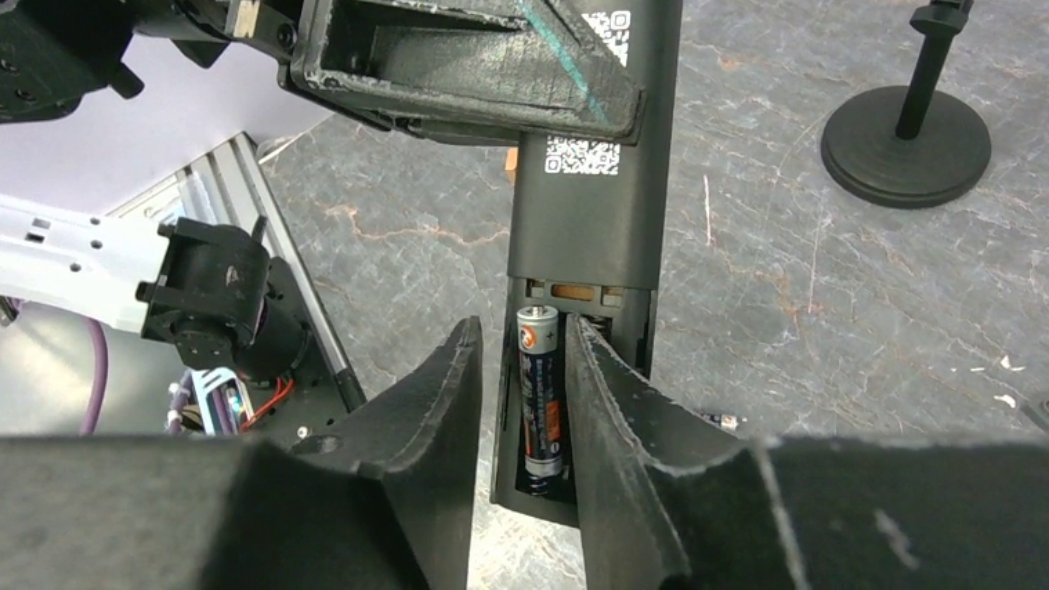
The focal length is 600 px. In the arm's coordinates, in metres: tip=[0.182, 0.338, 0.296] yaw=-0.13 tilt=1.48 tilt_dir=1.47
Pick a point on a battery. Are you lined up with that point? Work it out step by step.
Battery: at (542, 386)
Spot straight below the gripper: (523, 328)
Error right in the picture ≈ 0.003 m
Error up in the picture ≈ -0.012 m
Picture right, in the arm's axes = (cos(yaw), sin(yaw)) = (cos(-0.13), sin(-0.13)) = (0.992, -0.130)
Picture up, in the arm's axes = (-sin(yaw), cos(yaw)) = (0.130, 0.992)
Move = error right · picture right + error up · picture up = 0.003 · (0.992, -0.130) + (-0.012) · (0.130, 0.992) = (0.001, -0.012) m
New position = tip + move = (0.182, 0.338) + (0.001, -0.012) = (0.183, 0.326) m
Length of the move = √(0.001² + (-0.012)²) = 0.012 m
Lined up (within 0.02 m)? 0.012 < 0.02, so yes
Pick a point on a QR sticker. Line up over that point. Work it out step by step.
QR sticker: at (578, 158)
Spot straight below the gripper: (523, 328)
Error right in the picture ≈ 0.020 m
Error up in the picture ≈ 0.035 m
Picture right, in the arm's axes = (cos(yaw), sin(yaw)) = (cos(-0.13), sin(-0.13)) = (0.992, -0.130)
Picture up, in the arm's axes = (-sin(yaw), cos(yaw)) = (0.130, 0.992)
Move = error right · picture right + error up · picture up = 0.020 · (0.992, -0.130) + 0.035 · (0.130, 0.992) = (0.024, 0.032) m
New position = tip + move = (0.182, 0.338) + (0.024, 0.032) = (0.206, 0.370) m
Length of the move = √(0.024² + 0.032²) = 0.040 m
Lined up before the move (within 0.02 m)? 0.040 ≥ 0.02, so no
